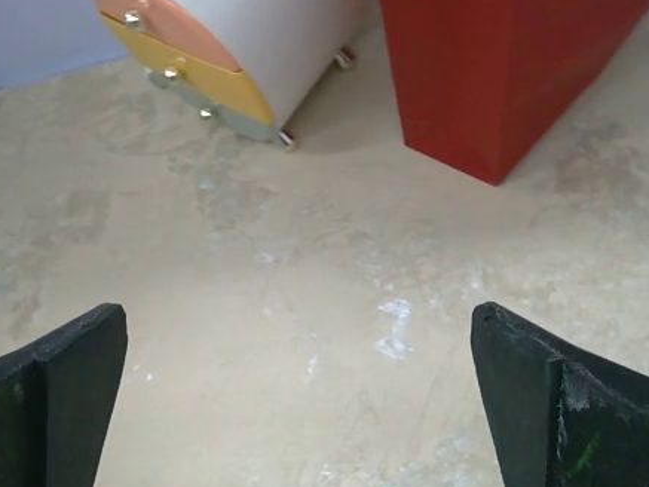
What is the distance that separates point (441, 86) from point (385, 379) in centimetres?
27.2

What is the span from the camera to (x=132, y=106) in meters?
0.795

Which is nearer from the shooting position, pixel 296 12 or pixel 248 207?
pixel 296 12

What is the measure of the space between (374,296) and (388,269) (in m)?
0.031

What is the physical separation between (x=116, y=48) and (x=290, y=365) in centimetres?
55.2

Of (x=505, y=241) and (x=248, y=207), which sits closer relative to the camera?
(x=505, y=241)

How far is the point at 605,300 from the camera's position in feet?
1.725

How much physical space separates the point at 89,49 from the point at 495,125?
2.049ft

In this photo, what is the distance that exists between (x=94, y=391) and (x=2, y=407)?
0.124ft

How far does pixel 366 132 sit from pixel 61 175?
426 mm

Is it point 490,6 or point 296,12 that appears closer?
point 490,6

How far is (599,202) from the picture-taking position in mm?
559

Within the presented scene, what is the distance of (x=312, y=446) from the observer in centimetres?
55.2

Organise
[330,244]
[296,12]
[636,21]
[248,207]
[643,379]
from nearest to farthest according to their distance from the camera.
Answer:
[643,379]
[636,21]
[296,12]
[330,244]
[248,207]

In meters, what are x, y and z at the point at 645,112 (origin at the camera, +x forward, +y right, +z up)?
(0.579, 0.313, 0.128)

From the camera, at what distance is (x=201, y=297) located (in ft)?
2.131

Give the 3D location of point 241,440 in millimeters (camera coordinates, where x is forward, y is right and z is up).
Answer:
(574, -83, -196)

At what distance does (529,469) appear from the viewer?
11.6 cm

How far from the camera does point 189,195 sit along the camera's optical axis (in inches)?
27.88

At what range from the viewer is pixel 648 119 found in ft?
1.888

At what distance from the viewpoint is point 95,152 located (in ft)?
2.574

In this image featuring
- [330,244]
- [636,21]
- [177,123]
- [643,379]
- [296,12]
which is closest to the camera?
[643,379]

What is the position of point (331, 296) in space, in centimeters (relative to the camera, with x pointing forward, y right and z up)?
(60.4, 0.7, -5.5)
